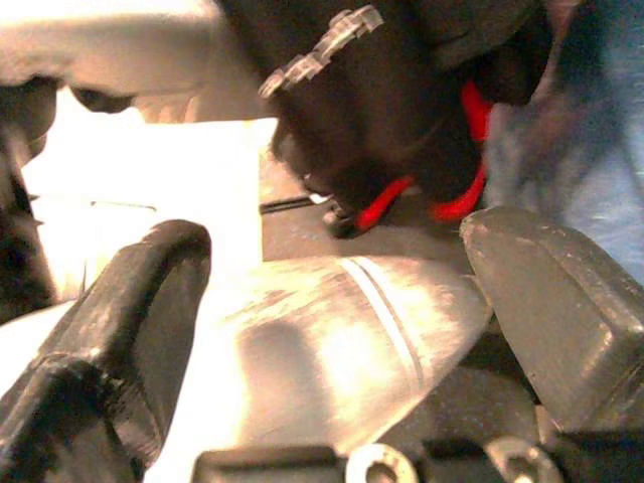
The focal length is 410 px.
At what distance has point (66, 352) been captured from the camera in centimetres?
5.6

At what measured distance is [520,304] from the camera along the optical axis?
0.081 m

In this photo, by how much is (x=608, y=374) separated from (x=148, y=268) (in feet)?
0.242

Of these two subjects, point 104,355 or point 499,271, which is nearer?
point 104,355

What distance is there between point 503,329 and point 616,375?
0.030 m

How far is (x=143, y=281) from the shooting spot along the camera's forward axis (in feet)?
0.215

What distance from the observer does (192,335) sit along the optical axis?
7.7cm

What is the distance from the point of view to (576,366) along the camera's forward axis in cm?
6.7

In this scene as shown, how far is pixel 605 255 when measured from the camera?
0.070m

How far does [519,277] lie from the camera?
8.0 centimetres

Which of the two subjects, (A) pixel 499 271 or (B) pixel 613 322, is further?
(A) pixel 499 271

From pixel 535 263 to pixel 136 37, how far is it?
0.253 metres

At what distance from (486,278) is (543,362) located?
0.076ft

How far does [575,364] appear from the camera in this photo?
6.7cm

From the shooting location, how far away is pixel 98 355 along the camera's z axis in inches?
2.18

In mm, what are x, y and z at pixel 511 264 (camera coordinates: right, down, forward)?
(39, 6, 83)

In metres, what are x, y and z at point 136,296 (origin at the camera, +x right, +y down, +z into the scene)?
(-0.029, 0.009, 0.063)

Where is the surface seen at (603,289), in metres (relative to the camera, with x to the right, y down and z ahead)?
(0.043, 0.008, 0.062)

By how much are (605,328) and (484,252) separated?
3.5 cm
